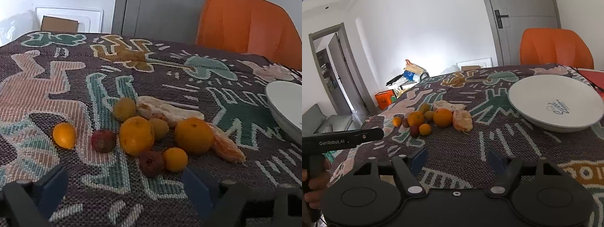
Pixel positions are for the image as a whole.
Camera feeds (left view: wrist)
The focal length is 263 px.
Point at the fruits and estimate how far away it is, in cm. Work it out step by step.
Pixel: (148, 134)
Edge pixels: (119, 143), (153, 127)
Span in the image = sqrt((153 - 119)**2 + (143 - 127)**2) = 38 px
Real span ~ 3.7 cm
Distance from the camera = focal length * real span / span in the image = 263 * 3.7 / 38 = 25.6 cm
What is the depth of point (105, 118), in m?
0.306
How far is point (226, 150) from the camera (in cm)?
27.2
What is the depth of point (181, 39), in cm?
184.7
